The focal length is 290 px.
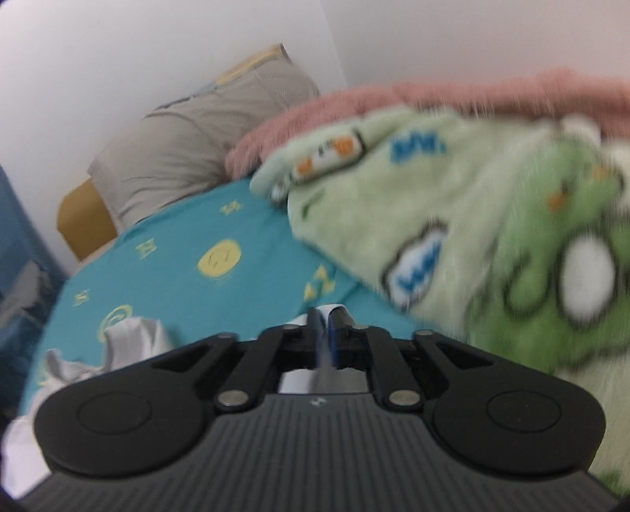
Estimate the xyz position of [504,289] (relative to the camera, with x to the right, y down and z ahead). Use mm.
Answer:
(117, 29, 158)

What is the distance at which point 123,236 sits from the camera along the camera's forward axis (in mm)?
563

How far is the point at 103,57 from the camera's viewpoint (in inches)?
22.41

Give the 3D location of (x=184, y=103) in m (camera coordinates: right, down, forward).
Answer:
(-0.357, -0.368, 0.646)

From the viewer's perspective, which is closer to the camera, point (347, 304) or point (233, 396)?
point (233, 396)

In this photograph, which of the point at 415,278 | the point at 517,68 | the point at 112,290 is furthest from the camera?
the point at 112,290

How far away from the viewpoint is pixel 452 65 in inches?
18.55

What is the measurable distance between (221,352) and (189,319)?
0.949 ft

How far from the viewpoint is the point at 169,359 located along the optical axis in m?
0.067

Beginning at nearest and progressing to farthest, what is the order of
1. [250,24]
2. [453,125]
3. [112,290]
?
[453,125], [112,290], [250,24]

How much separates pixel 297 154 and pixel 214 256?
0.197 meters

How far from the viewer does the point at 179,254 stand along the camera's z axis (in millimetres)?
456

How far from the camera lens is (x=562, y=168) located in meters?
0.145

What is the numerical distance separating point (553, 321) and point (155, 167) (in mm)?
760

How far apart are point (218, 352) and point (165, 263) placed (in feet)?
1.443

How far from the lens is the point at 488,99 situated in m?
0.243

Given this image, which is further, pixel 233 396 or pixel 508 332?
pixel 508 332

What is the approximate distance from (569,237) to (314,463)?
183mm

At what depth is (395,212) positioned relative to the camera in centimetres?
26.5

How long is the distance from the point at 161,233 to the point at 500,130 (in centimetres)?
59.3

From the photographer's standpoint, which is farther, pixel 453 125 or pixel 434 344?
pixel 453 125

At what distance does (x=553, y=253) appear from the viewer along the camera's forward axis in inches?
5.40

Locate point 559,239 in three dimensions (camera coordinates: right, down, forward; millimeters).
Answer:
(147, -3, 136)
